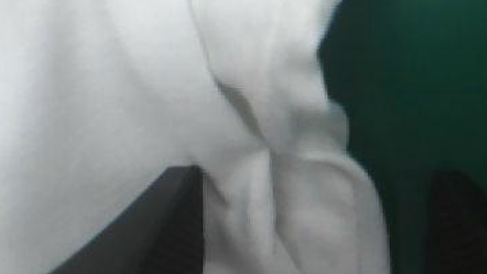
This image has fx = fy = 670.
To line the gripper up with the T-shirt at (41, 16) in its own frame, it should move 4.7 centimetres to the left and 3.6 centimetres up.
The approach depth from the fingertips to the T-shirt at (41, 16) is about 0.6 centimetres.
